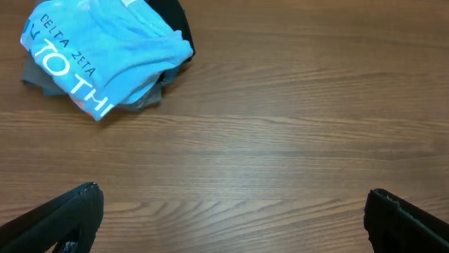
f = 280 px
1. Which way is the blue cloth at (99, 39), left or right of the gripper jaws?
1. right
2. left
2
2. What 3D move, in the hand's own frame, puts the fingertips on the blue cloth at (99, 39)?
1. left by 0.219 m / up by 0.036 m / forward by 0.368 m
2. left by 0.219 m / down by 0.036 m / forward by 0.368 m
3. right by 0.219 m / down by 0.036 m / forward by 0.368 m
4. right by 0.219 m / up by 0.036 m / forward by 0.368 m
2
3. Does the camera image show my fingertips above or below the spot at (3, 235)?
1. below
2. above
2
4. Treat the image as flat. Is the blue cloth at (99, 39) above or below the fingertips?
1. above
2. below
1
